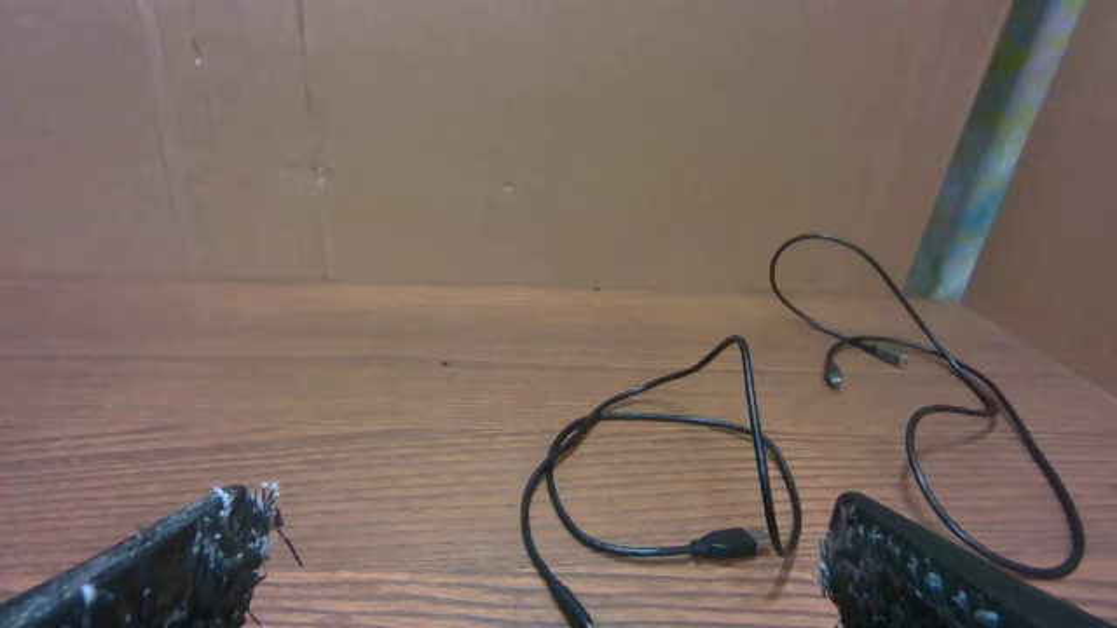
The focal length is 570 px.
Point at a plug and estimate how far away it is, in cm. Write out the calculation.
Location: (726, 543)
Edges: (691, 547), (759, 541)
Apparent span = sqrt((759 - 691)^2 + (547 - 541)^2) = 68 px
True span ≈ 3.9 cm
Depth = focal length * true span / apparent span = 570 * 3.9 / 68 = 32.7 cm
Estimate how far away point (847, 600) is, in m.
0.09
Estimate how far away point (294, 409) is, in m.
0.41
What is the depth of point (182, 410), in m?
0.40
